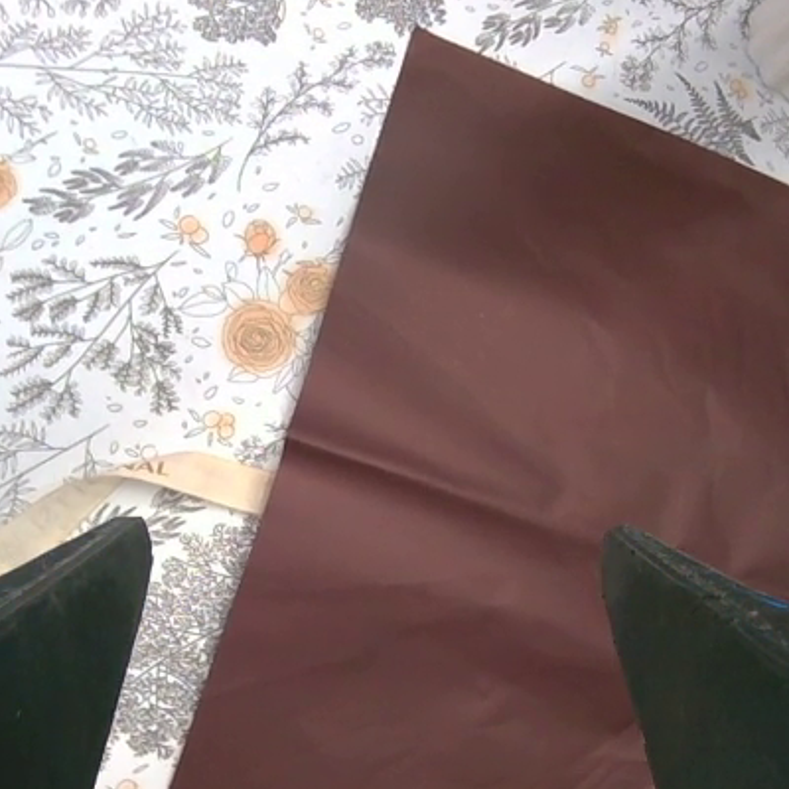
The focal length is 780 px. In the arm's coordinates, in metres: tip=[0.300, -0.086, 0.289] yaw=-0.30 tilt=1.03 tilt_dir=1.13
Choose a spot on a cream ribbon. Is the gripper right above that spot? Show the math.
Cream ribbon: pixel (212, 478)
Spot straight below the gripper: (261, 548)
Error right in the picture: about -0.026 m
Error up in the picture: about 0.036 m
Picture right, in the arm's axes = (cos(yaw), sin(yaw)) = (cos(-0.30), sin(-0.30)) = (0.955, -0.296)
Picture up, in the arm's axes = (-sin(yaw), cos(yaw)) = (0.296, 0.955)
Move = error right * picture right + error up * picture up = -0.026 * (0.955, -0.296) + 0.036 * (0.296, 0.955) = (-0.014, 0.042) m
Target = tip + move = (0.300, -0.086) + (-0.014, 0.042) = (0.286, -0.044) m
Length of the move = sqrt((-0.014)^2 + 0.042^2) = 0.044 m
Lined up (within 0.02 m)? 0.044 >= 0.02, so no
